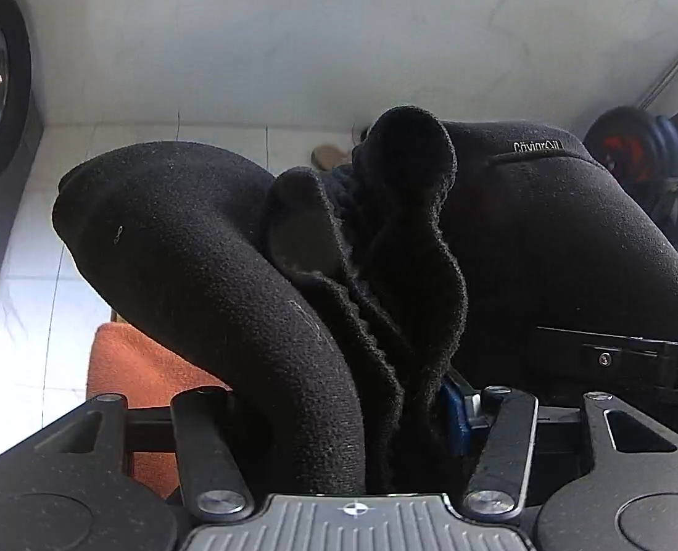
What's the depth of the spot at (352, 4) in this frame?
45.2 inches
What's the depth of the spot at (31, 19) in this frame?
38.8 inches
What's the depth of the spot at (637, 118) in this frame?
48.2 inches
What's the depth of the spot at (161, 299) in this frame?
3.6 inches
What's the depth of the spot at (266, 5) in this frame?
44.3 inches
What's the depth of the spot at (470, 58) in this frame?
52.3 inches
